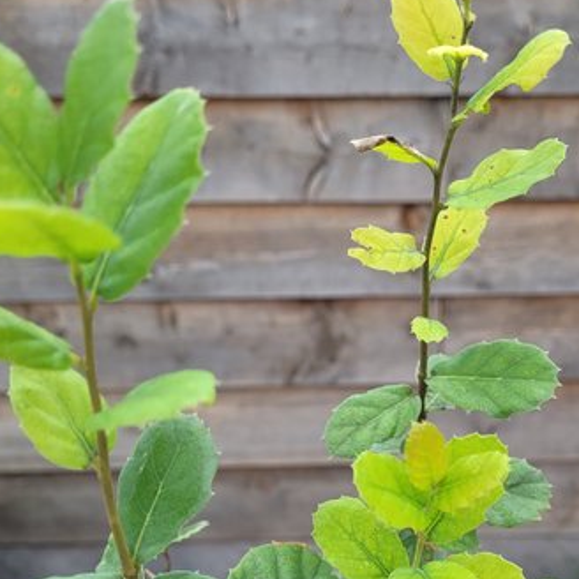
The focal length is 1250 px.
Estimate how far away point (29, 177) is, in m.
0.35
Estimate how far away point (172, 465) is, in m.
0.47
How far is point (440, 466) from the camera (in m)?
0.42
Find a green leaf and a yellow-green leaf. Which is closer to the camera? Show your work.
Green leaf: pixel (145, 189), depth: about 36.6 cm
Yellow-green leaf: pixel (36, 232), depth: about 33.2 cm
Depths: 33.2 < 36.6
Answer: yellow-green leaf
